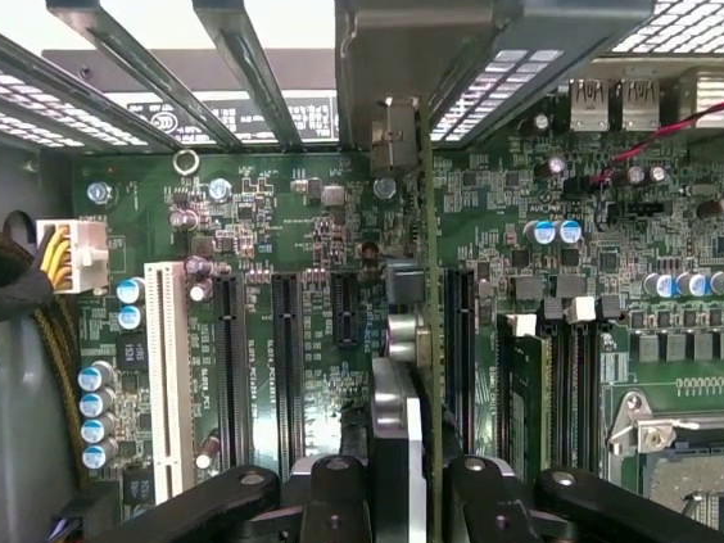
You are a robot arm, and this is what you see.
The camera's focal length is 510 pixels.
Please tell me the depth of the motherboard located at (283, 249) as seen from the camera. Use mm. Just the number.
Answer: 180
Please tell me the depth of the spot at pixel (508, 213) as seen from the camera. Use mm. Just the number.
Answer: 182
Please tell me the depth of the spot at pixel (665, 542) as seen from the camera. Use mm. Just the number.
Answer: 80
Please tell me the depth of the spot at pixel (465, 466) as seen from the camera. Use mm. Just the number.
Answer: 109
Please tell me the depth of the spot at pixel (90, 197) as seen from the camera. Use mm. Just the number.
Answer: 176
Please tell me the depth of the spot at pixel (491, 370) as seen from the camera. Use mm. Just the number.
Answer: 185
